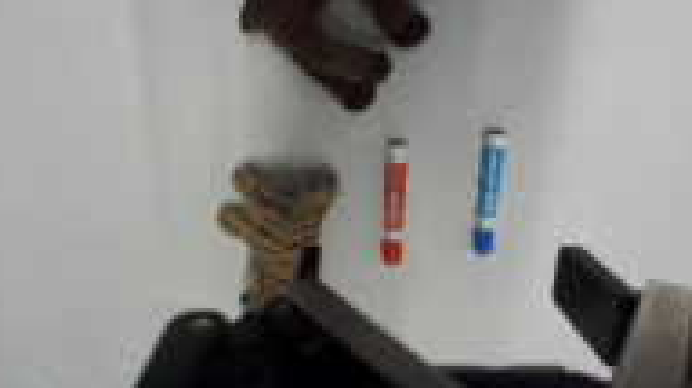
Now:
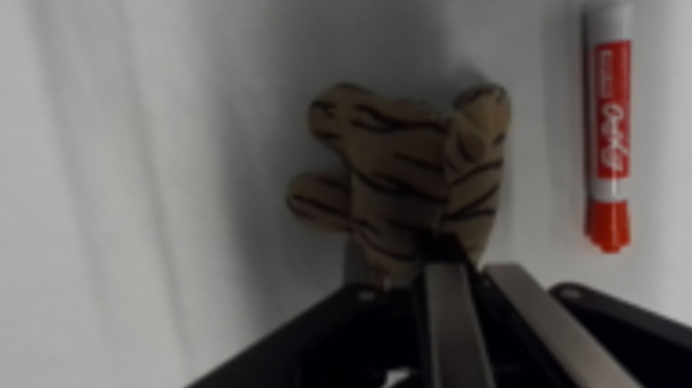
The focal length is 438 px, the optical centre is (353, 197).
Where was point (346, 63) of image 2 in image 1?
[256, 152]
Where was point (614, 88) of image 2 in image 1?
[394, 186]
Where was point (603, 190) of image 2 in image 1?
[387, 234]
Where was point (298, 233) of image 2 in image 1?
[223, 236]
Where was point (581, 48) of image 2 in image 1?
[385, 160]
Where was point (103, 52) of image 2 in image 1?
[124, 131]
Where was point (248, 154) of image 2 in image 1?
[199, 192]
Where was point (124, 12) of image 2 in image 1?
[138, 113]
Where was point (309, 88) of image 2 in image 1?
[235, 163]
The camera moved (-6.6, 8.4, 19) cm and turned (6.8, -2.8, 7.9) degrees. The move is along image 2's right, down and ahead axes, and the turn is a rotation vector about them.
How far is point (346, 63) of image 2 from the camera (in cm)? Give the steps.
Same point in image 1: (256, 152)
Lens distortion: small
Without the rotation = (256, 152) rotated by (-6.8, 2.8, -7.9) degrees = (277, 216)
Shift in y = 216 − 63 = 153 px
Pixels from centre = 216 − 197 = 19 px
Depth = (focal length × move down − pixels from centre × move ahead) ÷ shift = (438 × 8.4 − 19 × 19) ÷ 153 = (3679.2 − 361) ÷ 153 = 3318.2 ÷ 153 = 21.7 cm
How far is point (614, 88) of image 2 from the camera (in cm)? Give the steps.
Same point in image 1: (394, 186)
Lens distortion: small
Without the rotation = (394, 186) rotated by (-6.8, 2.8, -7.9) degrees = (418, 231)
Shift in x = 418 − 614 = -196 px
Pixels from centre = 418 − 353 = 65 px
Depth = (focal length × move right − pixels from centre × move ahead) ÷ shift = (438 × (-6.6) − 65 × 19) ÷ (-196) = (-2890.8 − 1235) ÷ (-196) = -4125.8 ÷ (-196) = 21.1 cm
